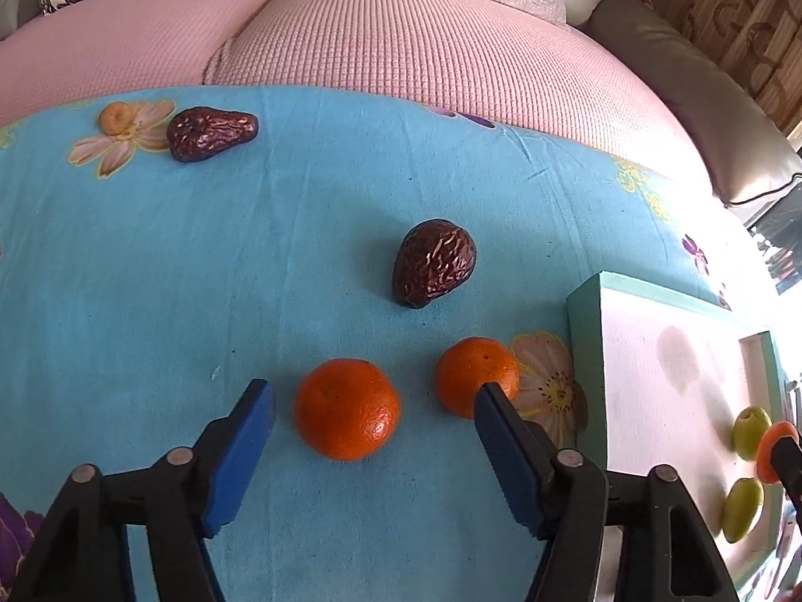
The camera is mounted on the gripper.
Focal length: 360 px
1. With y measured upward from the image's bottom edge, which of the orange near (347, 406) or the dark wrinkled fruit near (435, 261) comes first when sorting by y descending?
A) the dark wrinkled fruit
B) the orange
A)
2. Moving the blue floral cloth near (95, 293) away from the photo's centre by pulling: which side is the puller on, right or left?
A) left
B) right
A)
